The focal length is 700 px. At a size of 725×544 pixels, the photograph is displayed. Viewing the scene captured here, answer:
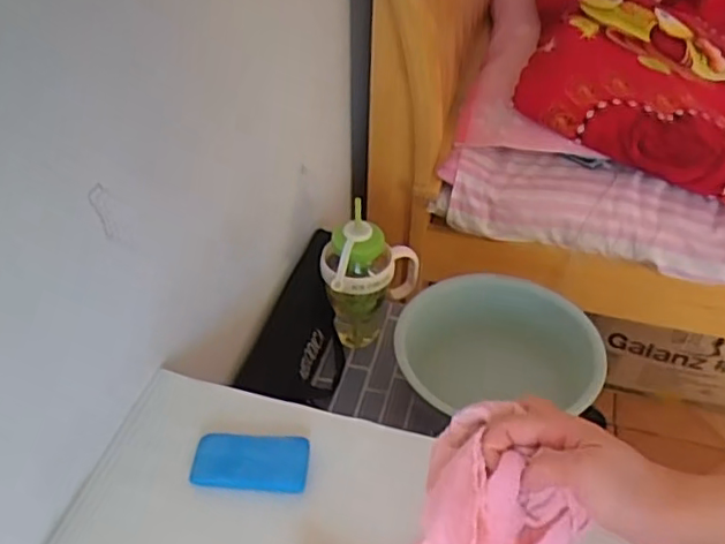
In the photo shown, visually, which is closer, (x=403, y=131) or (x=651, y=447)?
(x=403, y=131)

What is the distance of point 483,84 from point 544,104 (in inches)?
5.30

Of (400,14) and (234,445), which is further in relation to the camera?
(400,14)

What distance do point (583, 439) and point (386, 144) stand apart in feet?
2.698

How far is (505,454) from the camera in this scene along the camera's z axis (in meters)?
0.456

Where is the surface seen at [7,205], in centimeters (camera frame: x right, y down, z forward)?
(-52.2, -9.7, 103.5)

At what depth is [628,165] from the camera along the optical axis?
126.5 centimetres

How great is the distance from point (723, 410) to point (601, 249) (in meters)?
0.561

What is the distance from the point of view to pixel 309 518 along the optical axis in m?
0.622

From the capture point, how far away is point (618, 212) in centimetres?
124.9

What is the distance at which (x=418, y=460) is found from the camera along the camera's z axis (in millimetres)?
641

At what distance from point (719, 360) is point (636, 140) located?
51.3 cm

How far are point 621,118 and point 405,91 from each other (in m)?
0.393

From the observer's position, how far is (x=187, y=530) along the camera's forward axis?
61.7 centimetres

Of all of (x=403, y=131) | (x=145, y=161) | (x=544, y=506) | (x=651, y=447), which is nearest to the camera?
(x=544, y=506)

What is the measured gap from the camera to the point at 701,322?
1.292m

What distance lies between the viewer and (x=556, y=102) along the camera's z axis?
3.979ft

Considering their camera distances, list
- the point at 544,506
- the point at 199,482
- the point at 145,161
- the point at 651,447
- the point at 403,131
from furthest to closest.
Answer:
the point at 651,447 → the point at 403,131 → the point at 145,161 → the point at 199,482 → the point at 544,506

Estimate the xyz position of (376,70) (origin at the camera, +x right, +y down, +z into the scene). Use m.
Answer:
(0.022, -0.318, 1.112)

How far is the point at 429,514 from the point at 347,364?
2.053 ft

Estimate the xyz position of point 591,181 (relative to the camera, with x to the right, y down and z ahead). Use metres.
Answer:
(0.419, -0.165, 1.286)

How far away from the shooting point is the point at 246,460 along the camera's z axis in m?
0.620

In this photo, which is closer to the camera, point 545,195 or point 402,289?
point 402,289
